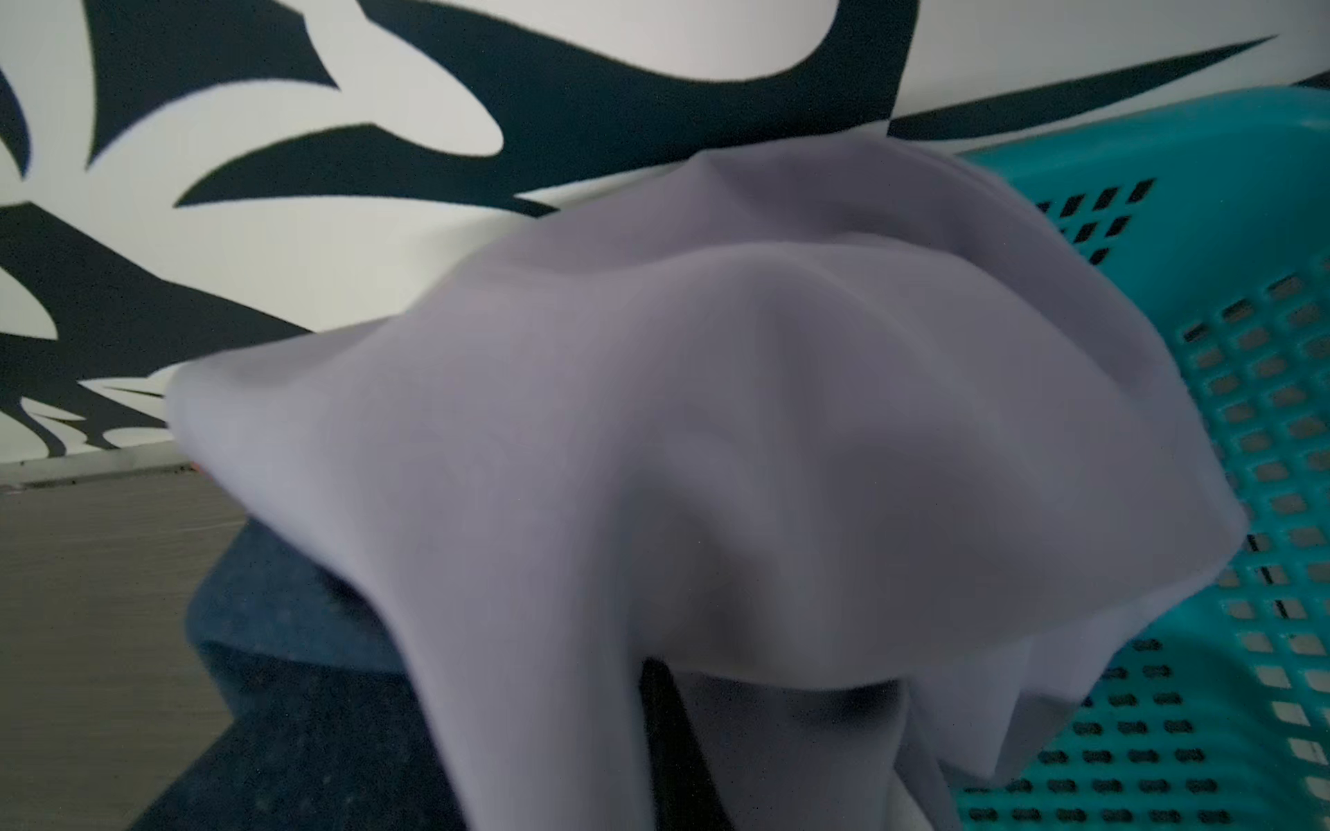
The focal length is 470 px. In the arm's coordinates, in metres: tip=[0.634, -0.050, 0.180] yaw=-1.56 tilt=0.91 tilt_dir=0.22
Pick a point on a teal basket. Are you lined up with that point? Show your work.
Teal basket: at (1184, 194)
Where the gripper would land if lowered vertically: (710, 659)
Offset right in the image ≈ 0.183 m
Offset up in the image ≈ 0.139 m
Image right, in the arm's axes = (cos(yaw), sin(yaw)) = (cos(-1.56), sin(-1.56)) = (0.011, -1.000)
Image up, in the arm's axes = (-sin(yaw), cos(yaw)) = (1.000, 0.011)
Move = offset right * image right + offset up * image up = 0.183 * (0.011, -1.000) + 0.139 * (1.000, 0.011) = (0.141, -0.181) m
Target = tip + move = (0.634, -0.050) + (0.141, -0.181) = (0.775, -0.231) m
Distance to move = sqrt(0.141^2 + (-0.181)^2) = 0.229 m
Lined up (within 0.02 m)? 0.229 >= 0.02, so no
